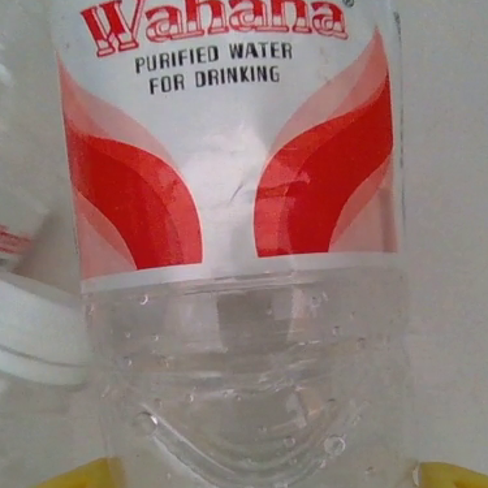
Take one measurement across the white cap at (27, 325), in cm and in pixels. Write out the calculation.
Real size ≈ 2.2 cm
Edges: (10, 373), (43, 284)
Size in pixels = √((43 - 10)² + (373 - 284)²) = 95 px
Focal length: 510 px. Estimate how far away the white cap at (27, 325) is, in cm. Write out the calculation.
Depth = focal length × real size / size in pixels = 510 × 2.2 / 95 = 11.8 cm
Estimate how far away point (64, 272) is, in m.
0.15
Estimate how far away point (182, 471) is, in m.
0.09
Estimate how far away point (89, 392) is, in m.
0.14
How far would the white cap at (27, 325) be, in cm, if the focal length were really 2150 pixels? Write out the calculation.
Depth = focal length × real size / size in pixels = 2150 × 2.2 / 95 = 49.8 cm
